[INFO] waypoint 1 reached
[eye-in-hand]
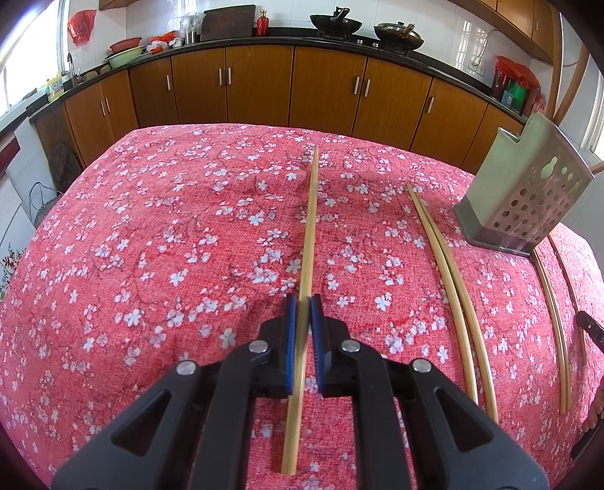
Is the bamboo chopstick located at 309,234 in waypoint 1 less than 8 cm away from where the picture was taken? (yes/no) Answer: No.
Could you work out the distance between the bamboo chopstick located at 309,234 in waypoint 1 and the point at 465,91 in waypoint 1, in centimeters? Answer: 144.8
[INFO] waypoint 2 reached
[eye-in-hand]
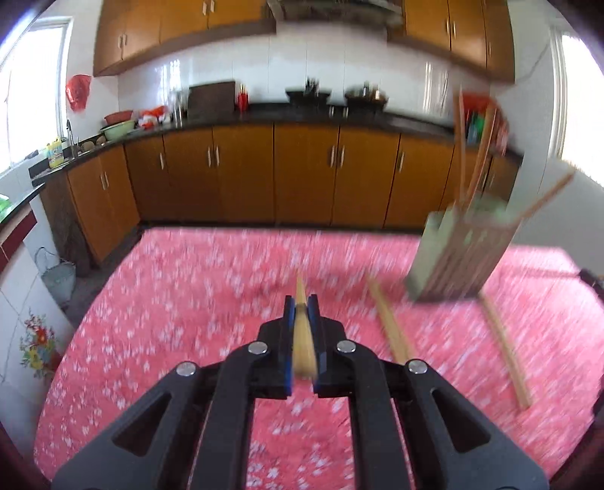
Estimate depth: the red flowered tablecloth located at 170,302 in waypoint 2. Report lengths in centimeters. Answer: 26.3
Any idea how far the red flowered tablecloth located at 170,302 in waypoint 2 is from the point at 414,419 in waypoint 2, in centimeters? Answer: 29.7
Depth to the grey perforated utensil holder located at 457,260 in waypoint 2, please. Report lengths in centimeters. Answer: 23.4
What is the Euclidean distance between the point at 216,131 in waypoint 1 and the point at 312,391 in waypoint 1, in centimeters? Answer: 29.2
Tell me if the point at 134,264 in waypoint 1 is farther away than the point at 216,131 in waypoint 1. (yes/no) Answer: No.
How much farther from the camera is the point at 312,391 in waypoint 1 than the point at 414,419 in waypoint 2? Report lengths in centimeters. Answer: 5.0
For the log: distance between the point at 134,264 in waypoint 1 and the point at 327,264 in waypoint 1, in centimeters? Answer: 13.3
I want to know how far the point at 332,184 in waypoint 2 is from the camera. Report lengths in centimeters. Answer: 139.8
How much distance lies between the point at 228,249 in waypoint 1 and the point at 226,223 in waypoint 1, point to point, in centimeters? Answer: 2.4
